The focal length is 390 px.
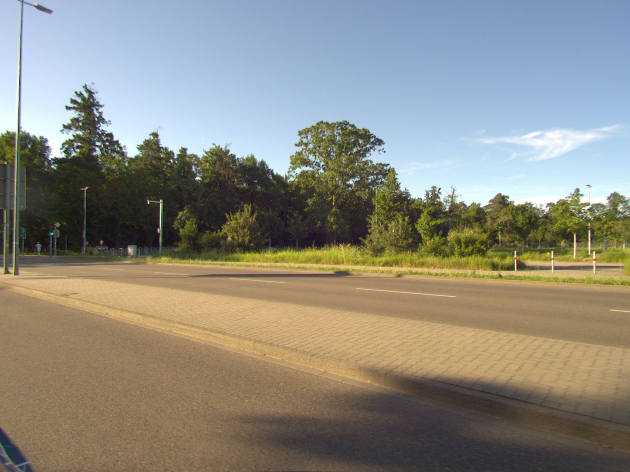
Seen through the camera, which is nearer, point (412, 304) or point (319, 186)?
point (412, 304)

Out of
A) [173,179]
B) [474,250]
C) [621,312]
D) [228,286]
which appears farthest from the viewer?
[173,179]

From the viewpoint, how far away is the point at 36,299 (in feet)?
36.5

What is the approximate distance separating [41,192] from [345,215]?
162 ft

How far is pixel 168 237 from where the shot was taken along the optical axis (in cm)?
7325

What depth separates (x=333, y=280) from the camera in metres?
15.5

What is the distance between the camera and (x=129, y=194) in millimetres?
62013

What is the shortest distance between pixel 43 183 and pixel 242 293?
5842 cm

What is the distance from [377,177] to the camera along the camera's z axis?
233ft

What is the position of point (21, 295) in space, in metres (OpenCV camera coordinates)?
(-9.27, 1.82, 12.12)

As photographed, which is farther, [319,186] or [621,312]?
[319,186]

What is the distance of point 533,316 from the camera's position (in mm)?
7581

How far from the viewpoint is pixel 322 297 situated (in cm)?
1065

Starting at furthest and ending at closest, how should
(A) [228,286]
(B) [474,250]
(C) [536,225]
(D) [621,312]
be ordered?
(C) [536,225], (B) [474,250], (A) [228,286], (D) [621,312]

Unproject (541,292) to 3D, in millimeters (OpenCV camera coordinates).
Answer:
(6261, 1505, 11063)

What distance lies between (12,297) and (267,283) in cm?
822

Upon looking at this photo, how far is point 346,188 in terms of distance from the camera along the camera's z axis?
75657 millimetres

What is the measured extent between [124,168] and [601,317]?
7417cm

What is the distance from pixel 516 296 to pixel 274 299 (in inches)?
247

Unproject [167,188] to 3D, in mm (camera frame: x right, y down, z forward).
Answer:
(-27271, -8595, 71926)

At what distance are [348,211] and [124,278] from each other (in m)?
57.9

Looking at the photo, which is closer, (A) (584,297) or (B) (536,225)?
(A) (584,297)

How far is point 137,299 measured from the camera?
32.3 feet
